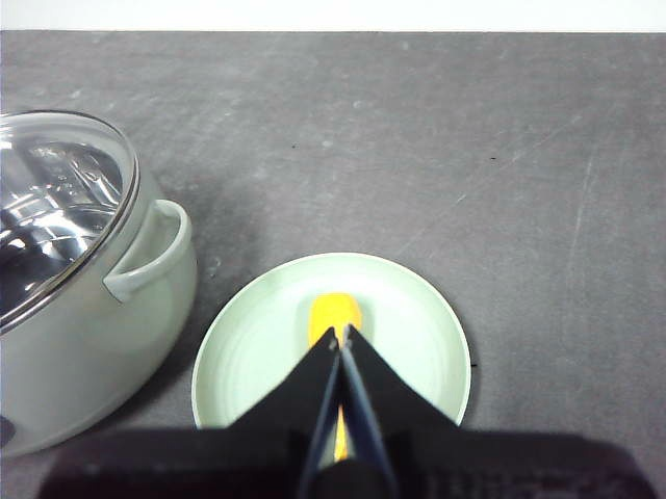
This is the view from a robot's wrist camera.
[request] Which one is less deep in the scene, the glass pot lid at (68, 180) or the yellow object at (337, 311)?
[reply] The yellow object.
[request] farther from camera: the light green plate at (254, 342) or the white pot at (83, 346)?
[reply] The light green plate.
